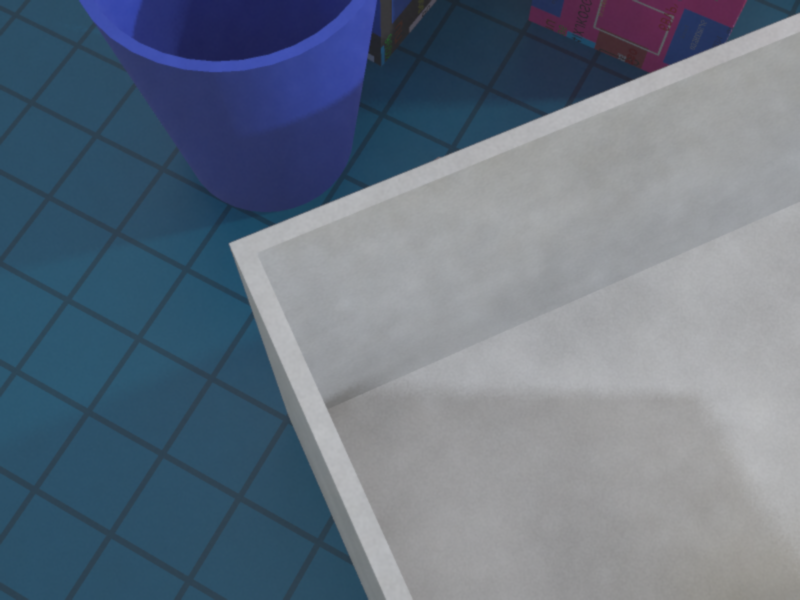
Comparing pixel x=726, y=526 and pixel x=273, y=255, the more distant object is pixel x=726, y=526.
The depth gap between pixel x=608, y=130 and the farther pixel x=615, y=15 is 12.0 centimetres.
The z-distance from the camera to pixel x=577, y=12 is 34.8 centimetres.
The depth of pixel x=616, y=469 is 30.0 centimetres.
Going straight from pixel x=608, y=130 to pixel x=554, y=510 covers 12.3 centimetres.
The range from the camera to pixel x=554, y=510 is 29.6 centimetres.
